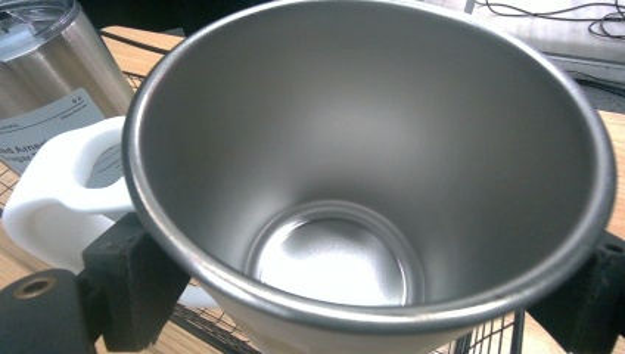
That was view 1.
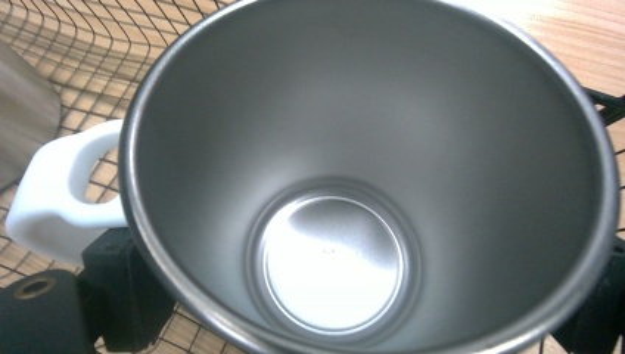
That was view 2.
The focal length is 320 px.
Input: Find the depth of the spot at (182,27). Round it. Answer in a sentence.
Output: The distance from the camera to the spot at (182,27) is 21 cm.
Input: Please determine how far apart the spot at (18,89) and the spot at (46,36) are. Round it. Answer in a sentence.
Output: The straight-line distance between the spot at (18,89) and the spot at (46,36) is 8 cm.
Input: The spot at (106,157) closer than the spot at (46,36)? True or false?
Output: True
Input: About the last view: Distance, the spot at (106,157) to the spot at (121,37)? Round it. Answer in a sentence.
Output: Measured in 3D, the distance from the spot at (106,157) to the spot at (121,37) is 9 cm.
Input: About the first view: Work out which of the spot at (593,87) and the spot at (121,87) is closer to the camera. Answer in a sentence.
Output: Comparing the spot at (593,87) and the spot at (121,87), the smaller distance from the camera belongs to the spot at (121,87).
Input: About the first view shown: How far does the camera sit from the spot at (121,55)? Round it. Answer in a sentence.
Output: From the lens, the spot at (121,55) is about 47 cm away.
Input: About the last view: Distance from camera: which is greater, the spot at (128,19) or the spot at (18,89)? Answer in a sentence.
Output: Comparing the spot at (128,19) with the spot at (18,89), the object at greater depth is the spot at (128,19).
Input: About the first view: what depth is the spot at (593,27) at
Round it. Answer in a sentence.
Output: From the lens, the spot at (593,27) is about 149 cm away.
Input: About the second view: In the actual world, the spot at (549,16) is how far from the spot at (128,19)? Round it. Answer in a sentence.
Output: The estimated distance from the spot at (128,19) to the spot at (549,16) is 28 cm.
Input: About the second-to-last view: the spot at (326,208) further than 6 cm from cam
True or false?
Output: True
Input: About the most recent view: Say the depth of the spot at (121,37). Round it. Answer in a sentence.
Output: Seen from the camera, the spot at (121,37) lies at a depth of 21 cm.
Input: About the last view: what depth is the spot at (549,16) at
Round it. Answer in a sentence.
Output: The camera sees the spot at (549,16) at a depth of 21 cm.
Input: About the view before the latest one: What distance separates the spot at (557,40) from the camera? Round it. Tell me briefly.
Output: The depth of the spot at (557,40) is 147 cm.
